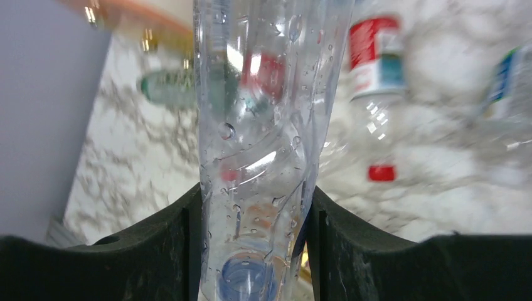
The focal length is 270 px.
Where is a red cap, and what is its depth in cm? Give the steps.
Position in the image: (381, 172)
Opposite edges: (368, 173), (395, 173)
Size in pixels = 395 - 368 = 27 px
Physical size: about 3.3 cm
Depth = focal length * physical size / size in pixels = 270 * 3.3 / 27 = 33.0 cm
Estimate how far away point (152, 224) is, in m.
0.087
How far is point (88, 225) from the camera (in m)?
0.639
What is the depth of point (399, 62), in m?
0.343
